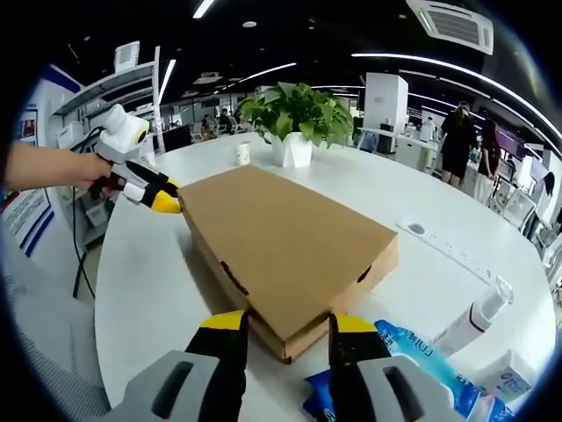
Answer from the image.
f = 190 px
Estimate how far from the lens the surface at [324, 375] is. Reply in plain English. As far as I can tell, the surface at [324, 375] is 0.111 m from the camera.
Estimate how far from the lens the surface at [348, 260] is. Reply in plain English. From the viewpoint of this photo, the surface at [348, 260] is 0.136 m away.
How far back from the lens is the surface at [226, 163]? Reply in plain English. The distance between the lens and the surface at [226, 163] is 0.705 m.
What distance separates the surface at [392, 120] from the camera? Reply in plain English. The surface at [392, 120] is at a depth of 3.906 m.
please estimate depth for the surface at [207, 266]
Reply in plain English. The picture puts the surface at [207, 266] at a depth of 0.255 m.
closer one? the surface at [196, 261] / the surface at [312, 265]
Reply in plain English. Comparing the surface at [196, 261] with the surface at [312, 265], the nearer to the camera is the surface at [312, 265].
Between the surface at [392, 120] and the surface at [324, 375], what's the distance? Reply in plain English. The Euclidean distance from the surface at [392, 120] to the surface at [324, 375] measures 5.623 m.
